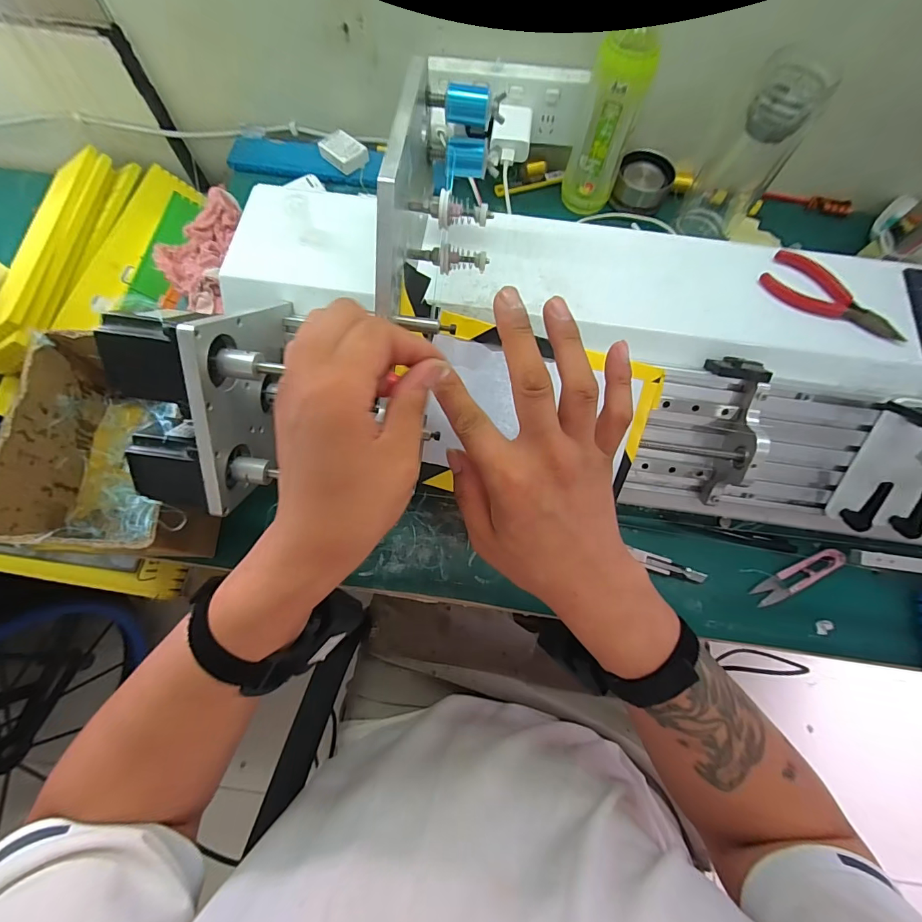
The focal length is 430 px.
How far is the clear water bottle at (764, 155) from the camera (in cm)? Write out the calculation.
Opposite edges: (814, 57), (694, 237)
Physical span across the line of sight ~ 24.4 cm
Span in pixels = sqrt((814 - 694)**2 + (237 - 57)**2) = 216 px
Distance = focal length * physical span / span in pixels = 430 * 24.4 / 216 = 48.6 cm
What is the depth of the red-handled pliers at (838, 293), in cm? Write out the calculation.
Opposite edges: (773, 262), (906, 340)
Physical span across the line of sight ~ 13.4 cm
Span in pixels = sqrt((906 - 773)**2 + (340 - 262)**2) = 154 px
Distance = focal length * physical span / span in pixels = 430 * 13.4 / 154 = 37.4 cm
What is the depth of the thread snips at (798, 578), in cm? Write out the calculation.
Opposite edges: (757, 604), (846, 555)
Physical span across the line of sight ~ 10.0 cm
Span in pixels = sqrt((846 - 757)**2 + (604 - 555)**2) = 102 px
Distance = focal length * physical span / span in pixels = 430 * 10.0 / 102 = 42.2 cm
